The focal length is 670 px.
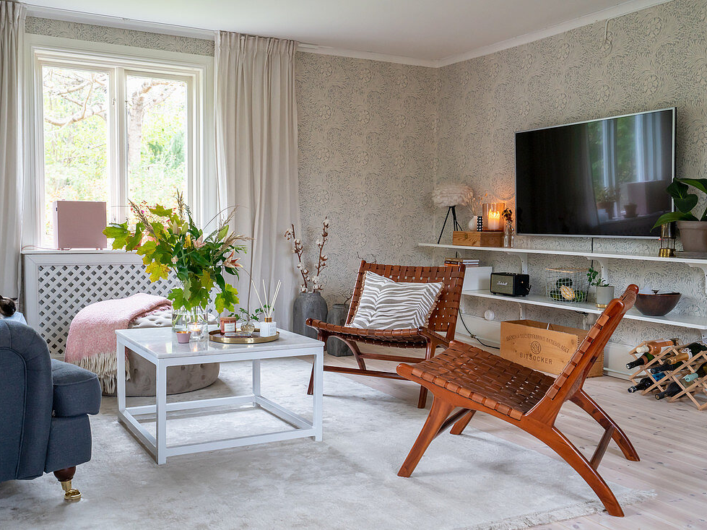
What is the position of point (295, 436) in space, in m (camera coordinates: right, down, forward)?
(-0.25, 0.74, 2.86)

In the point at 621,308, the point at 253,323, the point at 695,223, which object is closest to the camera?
the point at 621,308

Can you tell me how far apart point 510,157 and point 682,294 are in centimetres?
173

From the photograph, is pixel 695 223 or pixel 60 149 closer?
pixel 695 223

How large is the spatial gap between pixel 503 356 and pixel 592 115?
178 cm

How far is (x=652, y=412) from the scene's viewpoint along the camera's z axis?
11.6 feet

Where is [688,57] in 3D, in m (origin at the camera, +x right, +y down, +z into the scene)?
(2.00, -1.24, 4.03)

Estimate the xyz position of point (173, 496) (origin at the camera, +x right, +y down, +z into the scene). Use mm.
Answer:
(-621, 800, 2286)

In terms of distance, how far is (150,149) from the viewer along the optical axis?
16.5 feet

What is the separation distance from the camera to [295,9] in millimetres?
4433

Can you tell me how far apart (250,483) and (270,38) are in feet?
12.4

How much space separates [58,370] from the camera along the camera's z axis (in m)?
2.27

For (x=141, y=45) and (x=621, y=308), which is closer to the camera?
(x=621, y=308)

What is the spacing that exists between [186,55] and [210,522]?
152 inches

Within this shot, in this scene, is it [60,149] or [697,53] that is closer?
[697,53]

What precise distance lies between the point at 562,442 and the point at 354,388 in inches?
73.3

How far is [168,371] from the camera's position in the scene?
364 centimetres

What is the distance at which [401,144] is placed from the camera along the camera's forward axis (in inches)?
232

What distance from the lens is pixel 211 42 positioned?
5083 millimetres

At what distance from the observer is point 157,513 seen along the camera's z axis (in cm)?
214

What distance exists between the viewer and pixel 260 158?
5.17 metres

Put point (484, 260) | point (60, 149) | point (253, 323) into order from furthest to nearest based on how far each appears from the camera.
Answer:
point (484, 260) → point (60, 149) → point (253, 323)

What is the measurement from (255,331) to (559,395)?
1389 mm
